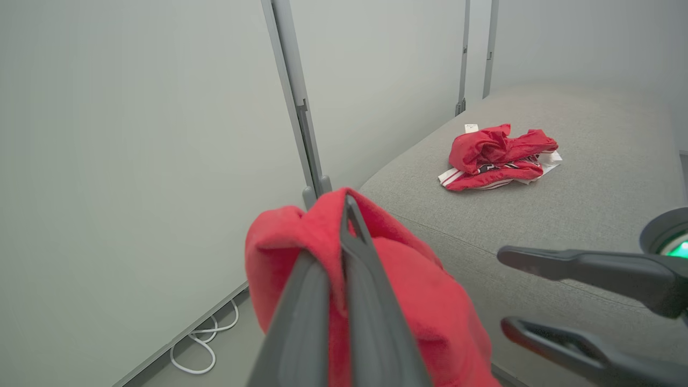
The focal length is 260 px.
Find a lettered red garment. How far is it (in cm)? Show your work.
Pixel: (493, 159)
Opposite edges: (491, 127), (503, 184)
Apparent size = sqrt((503 - 491)^2 + (184 - 127)^2) = 58 px
Actual size ≈ 10.3 cm
Depth = focal length * actual size / apparent size = 260 * 10.3 / 58 = 46.2 cm
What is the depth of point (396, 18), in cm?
90.9
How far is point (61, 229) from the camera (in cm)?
42.5
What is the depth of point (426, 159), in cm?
61.2
